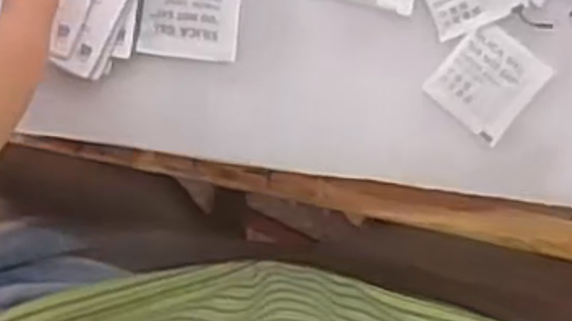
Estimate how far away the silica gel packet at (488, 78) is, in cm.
41.0
